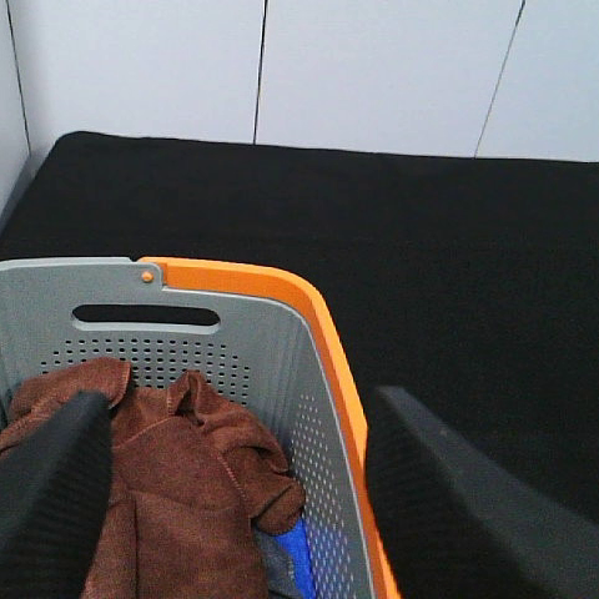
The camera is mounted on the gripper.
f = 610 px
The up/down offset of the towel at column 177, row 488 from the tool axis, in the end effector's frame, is 229mm down.
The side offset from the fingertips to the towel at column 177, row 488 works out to 38mm left.
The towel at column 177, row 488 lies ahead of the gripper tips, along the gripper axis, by 257mm.
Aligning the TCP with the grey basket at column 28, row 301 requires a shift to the left.
